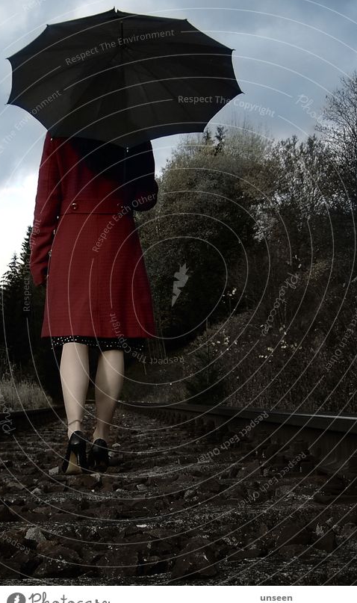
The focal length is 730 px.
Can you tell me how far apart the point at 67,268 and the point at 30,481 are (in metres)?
0.98

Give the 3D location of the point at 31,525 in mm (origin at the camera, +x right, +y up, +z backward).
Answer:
(-435, -665, -2159)

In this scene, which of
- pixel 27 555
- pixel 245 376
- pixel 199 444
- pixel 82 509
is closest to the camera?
pixel 27 555

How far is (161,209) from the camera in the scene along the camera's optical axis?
20.1 meters

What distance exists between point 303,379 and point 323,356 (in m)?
0.49

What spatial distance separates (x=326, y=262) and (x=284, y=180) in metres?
3.86

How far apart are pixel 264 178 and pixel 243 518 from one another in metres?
13.0

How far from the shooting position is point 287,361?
9088mm

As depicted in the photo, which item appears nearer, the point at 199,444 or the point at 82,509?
the point at 82,509

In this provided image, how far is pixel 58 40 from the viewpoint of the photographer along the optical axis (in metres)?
3.18

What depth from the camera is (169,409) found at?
9.93m

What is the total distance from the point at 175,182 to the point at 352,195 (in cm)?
1631

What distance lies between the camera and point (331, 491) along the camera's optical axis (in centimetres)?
255

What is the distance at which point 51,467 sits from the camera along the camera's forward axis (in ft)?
13.0

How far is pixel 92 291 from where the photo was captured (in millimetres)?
3179

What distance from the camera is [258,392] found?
9.77m

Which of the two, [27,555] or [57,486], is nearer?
[27,555]

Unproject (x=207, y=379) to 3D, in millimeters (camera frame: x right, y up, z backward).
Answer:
(392, -1068, -9924)

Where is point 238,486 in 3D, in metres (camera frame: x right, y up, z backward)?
(0.23, -0.70, -2.75)

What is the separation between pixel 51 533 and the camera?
2.02 m

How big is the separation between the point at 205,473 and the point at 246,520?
3.83 ft

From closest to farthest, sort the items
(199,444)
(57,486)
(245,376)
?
1. (57,486)
2. (199,444)
3. (245,376)
